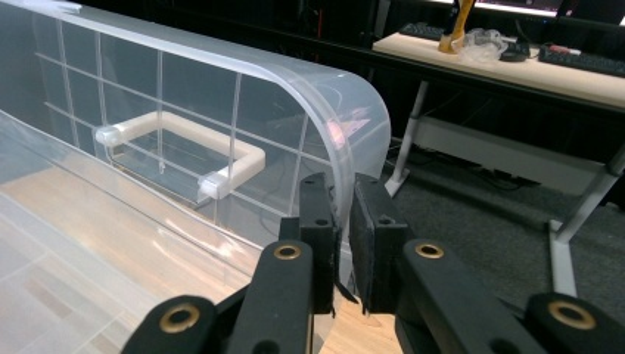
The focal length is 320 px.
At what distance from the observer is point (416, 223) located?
4.728 feet

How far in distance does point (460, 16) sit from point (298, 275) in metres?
1.099

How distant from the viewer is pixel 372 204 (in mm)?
87

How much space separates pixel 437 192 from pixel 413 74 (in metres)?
0.927

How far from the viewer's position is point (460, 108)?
1553 mm

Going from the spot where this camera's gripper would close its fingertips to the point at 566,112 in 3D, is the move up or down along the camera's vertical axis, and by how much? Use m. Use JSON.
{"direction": "up", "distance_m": 0.152}

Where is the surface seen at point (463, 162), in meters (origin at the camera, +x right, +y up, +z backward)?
(0.863, 0.078, -1.818)

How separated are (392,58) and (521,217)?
1.150 meters

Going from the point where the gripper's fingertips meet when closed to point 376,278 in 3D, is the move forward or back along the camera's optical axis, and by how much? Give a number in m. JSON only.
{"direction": "back", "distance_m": 0.032}

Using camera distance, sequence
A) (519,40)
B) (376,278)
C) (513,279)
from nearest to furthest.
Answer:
(376,278) → (519,40) → (513,279)

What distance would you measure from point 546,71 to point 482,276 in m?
0.755

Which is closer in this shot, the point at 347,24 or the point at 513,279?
the point at 513,279

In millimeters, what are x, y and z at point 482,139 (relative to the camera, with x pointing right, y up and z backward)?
(733, 160, -1369)

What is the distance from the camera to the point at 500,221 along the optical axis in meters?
1.494

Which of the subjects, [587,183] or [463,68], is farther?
[587,183]

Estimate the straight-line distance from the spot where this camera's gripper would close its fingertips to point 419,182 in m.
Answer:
1.690

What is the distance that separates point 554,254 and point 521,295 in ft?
0.968

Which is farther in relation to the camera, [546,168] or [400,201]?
[400,201]

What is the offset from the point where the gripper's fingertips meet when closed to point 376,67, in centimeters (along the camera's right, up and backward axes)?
(17.4, 31.7, -79.4)

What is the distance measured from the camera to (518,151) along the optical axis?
1318 millimetres

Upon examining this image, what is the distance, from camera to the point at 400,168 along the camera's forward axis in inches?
63.33

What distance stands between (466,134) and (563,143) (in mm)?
590

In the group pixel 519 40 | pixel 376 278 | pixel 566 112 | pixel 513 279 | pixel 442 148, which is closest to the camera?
pixel 376 278

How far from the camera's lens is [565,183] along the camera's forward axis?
4.248 ft

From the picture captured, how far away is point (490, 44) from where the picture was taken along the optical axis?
36.46 inches

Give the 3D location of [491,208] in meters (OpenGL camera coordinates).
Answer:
(0.884, -0.157, -1.569)

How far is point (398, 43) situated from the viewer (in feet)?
3.378
